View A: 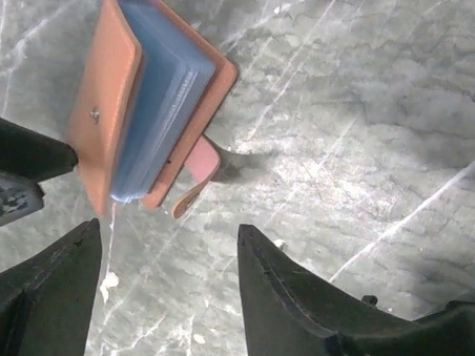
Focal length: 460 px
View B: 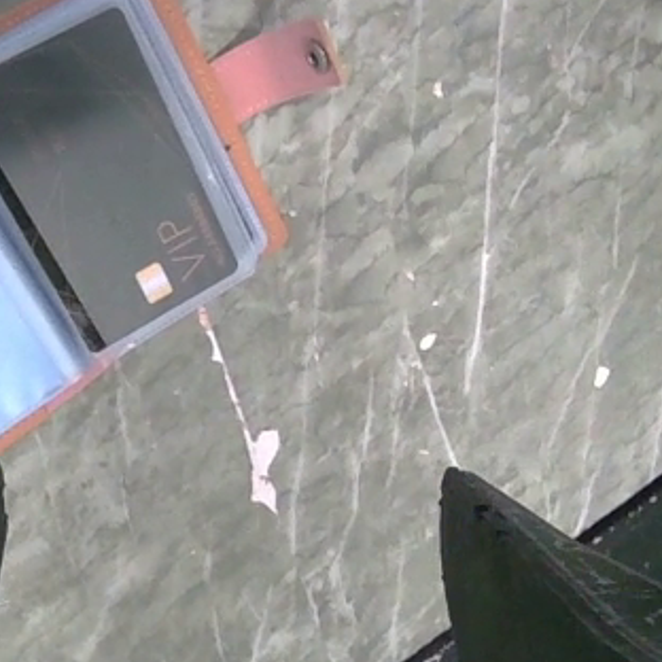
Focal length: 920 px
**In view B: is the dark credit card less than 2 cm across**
No.

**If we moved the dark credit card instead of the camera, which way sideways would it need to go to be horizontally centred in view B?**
Right.

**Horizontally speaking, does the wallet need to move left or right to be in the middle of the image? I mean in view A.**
Right.

